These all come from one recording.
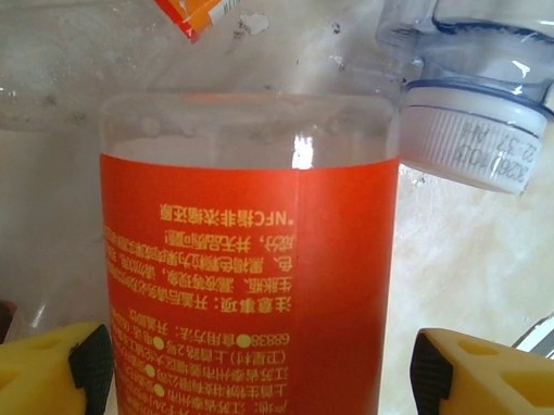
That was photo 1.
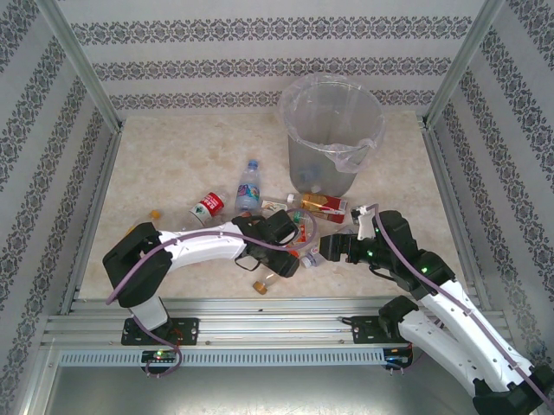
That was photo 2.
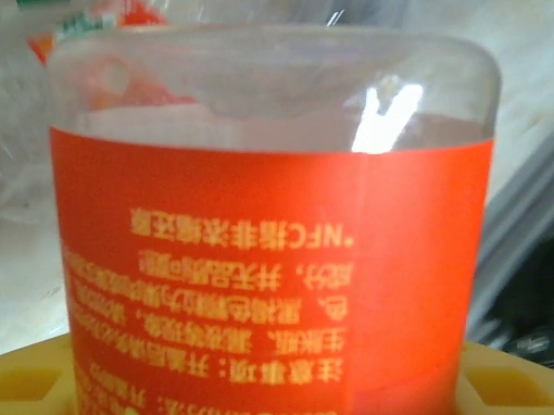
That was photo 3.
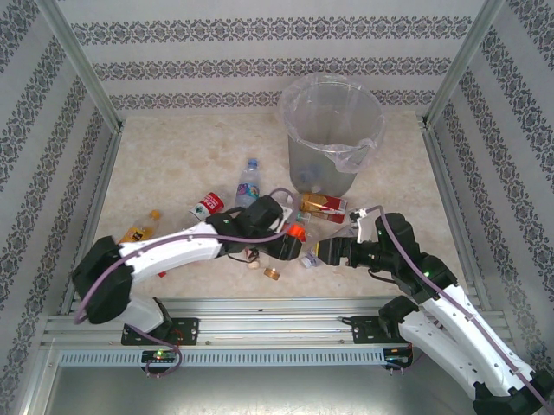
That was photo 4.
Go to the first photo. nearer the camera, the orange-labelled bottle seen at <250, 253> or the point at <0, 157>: orange-labelled bottle seen at <250, 253>
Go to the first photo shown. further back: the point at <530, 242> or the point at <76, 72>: point at <530, 242>
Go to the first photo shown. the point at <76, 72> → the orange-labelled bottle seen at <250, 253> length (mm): 77
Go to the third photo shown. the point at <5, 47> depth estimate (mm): 165
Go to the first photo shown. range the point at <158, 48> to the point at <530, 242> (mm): 136
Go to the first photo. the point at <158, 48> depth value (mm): 110
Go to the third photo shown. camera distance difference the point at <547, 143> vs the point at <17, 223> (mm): 169
